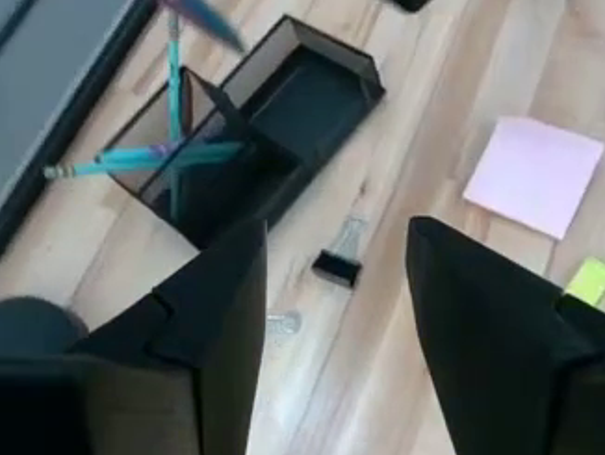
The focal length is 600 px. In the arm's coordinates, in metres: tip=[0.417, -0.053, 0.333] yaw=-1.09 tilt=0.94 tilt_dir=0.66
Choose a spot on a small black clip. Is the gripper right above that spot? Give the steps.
Small black clip: pixel (334, 266)
Spot straight below the gripper: (430, 448)
Offset right in the image ≈ -0.055 m
Offset up in the image ≈ 0.124 m
Image right, in the arm's axes = (cos(yaw), sin(yaw)) = (cos(-1.09), sin(-1.09)) = (0.462, -0.887)
Image up, in the arm's axes = (-sin(yaw), cos(yaw)) = (0.887, 0.462)
Move = offset right · image right + offset up · image up = -0.055 · (0.462, -0.887) + 0.124 · (0.887, 0.462) = (0.085, 0.106) m
Target = tip + move = (0.417, -0.053) + (0.085, 0.106) = (0.502, 0.053) m
Distance to move = √(0.085² + 0.106²) = 0.136 m
Lined up (within 0.02 m)? 0.136 ≥ 0.02, so no
